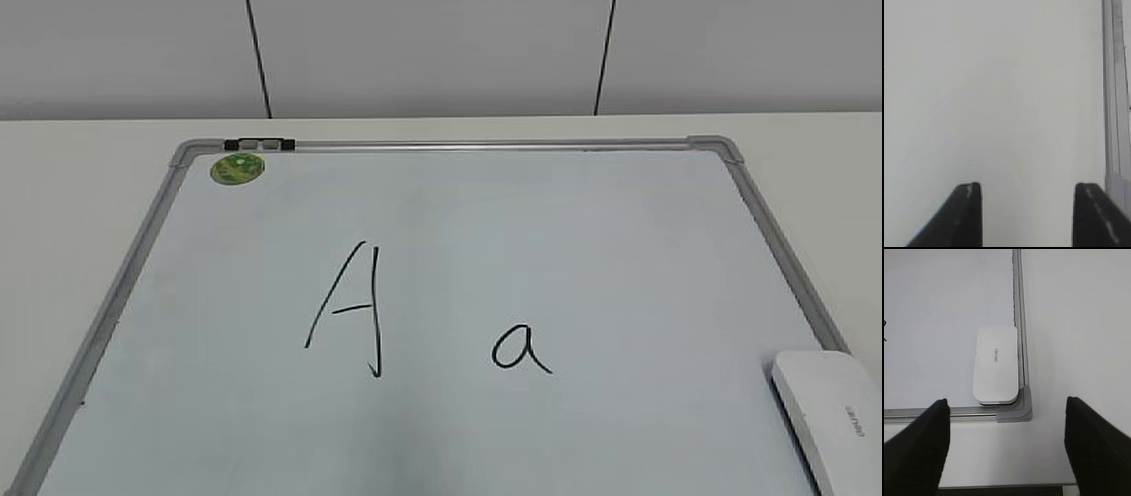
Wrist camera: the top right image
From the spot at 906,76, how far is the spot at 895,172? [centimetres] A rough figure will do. That's roughly 10 cm.
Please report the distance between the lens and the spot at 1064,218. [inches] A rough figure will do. Close to 13 in.
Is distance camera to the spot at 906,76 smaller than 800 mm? Yes
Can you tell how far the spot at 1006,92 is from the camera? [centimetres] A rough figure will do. It's roughly 41 cm from the lens.
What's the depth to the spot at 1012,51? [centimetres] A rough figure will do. Around 44 cm.
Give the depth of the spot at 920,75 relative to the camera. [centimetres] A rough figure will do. It's about 41 cm away.
